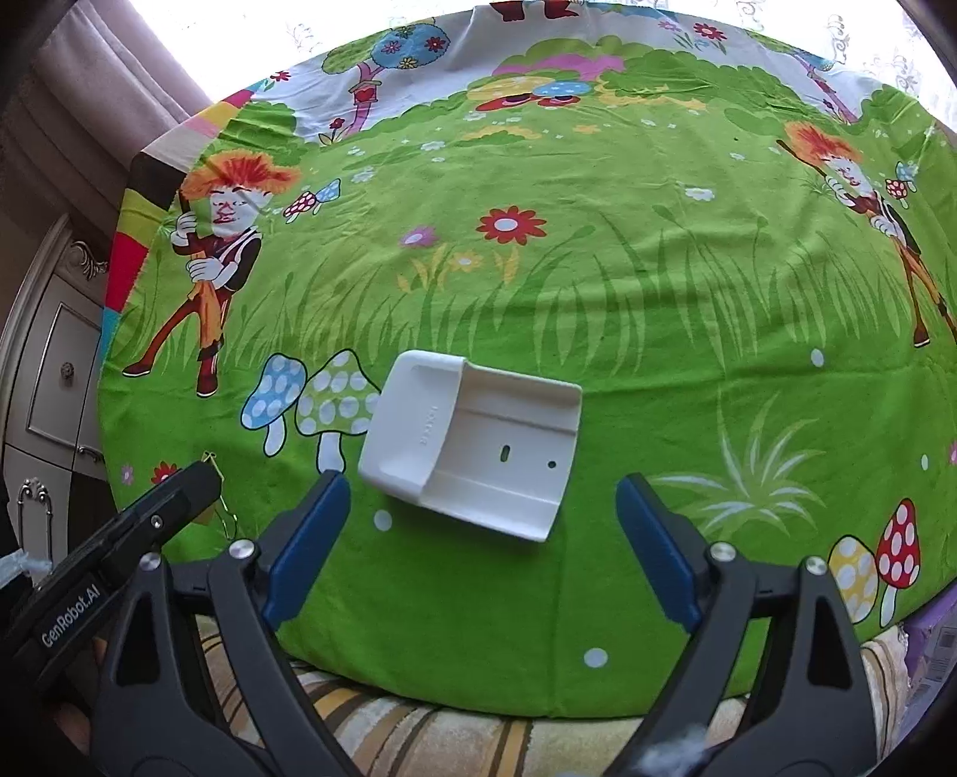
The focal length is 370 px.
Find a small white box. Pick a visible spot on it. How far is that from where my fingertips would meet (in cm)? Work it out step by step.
Where the fingertips would meet: pixel (487, 473), depth: about 12.9 cm
Small white box: pixel (466, 441), depth: about 15.9 cm
Forward = object depth - fingertip depth = 15.9 - 12.9 = 3.0 cm
Right of the fingertips: about -0.9 cm
Down from the fingertips: about -0.6 cm
Total distance = sqrt(forward^2 + right^2 + down^2) = sqrt(3.0^2 + (-0.9)^2 + (-0.6)^2) = 3.2 cm
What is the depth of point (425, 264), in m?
0.21
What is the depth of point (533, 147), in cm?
23.3
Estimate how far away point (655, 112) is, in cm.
23.0
